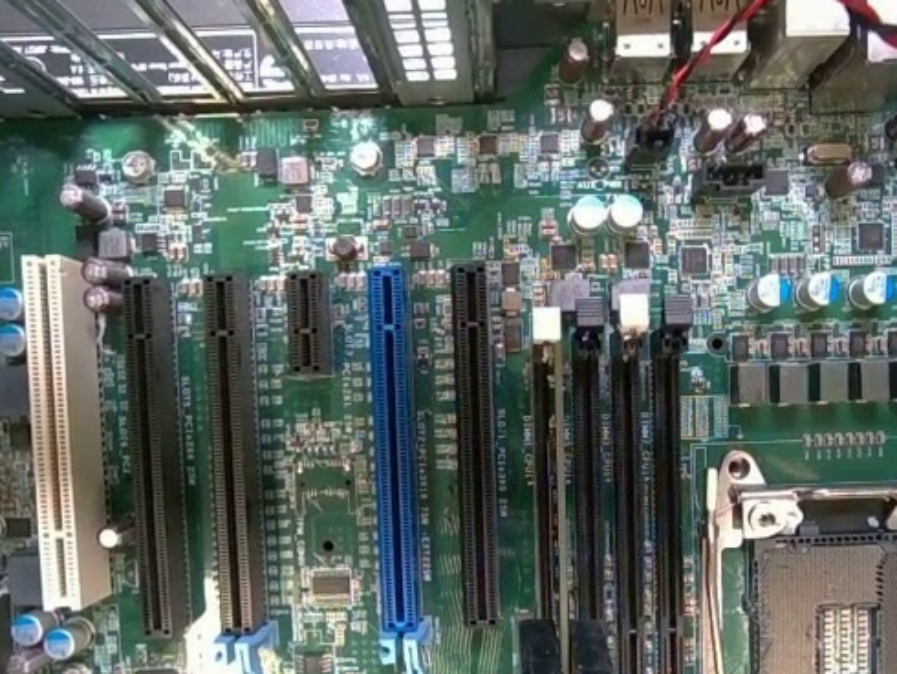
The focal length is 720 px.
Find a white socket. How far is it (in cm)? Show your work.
Pixel: (64, 433)
Edges: (56, 254), (76, 609)
Apparent size = √((76 − 56)² + (609 − 254)²) = 356 px
Physical size ≈ 8.4 cm
Depth = focal length × physical size / apparent size = 720 × 8.4 / 356 = 17.0 cm
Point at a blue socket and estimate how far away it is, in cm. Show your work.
Pixel: (398, 451)
Edges: (387, 266), (402, 636)
Apparent size = √((402 − 387)² + (636 − 266)²) = 370 px
Physical size ≈ 9.1 cm
Depth = focal length × physical size / apparent size = 720 × 9.1 / 370 = 17.7 cm
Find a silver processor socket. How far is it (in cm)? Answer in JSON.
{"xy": [844, 623], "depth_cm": 18.7}
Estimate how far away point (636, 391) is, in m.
0.182
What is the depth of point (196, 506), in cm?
18.5
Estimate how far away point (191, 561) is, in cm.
18.5
